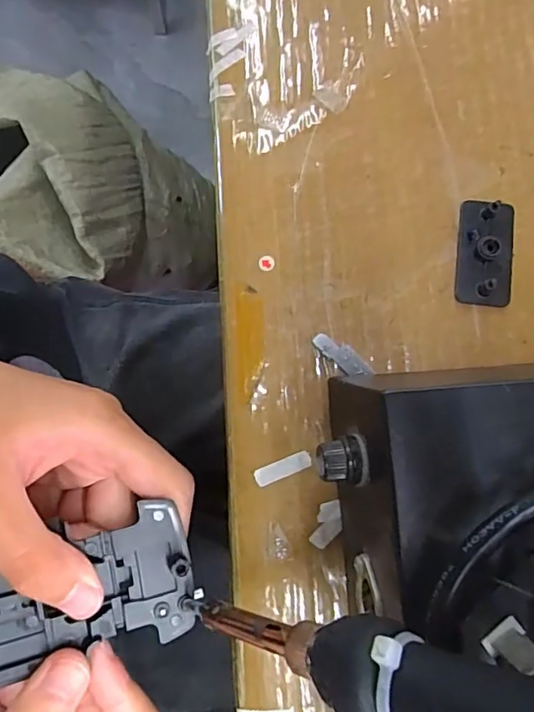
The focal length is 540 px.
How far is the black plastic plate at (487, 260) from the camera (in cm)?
20.1
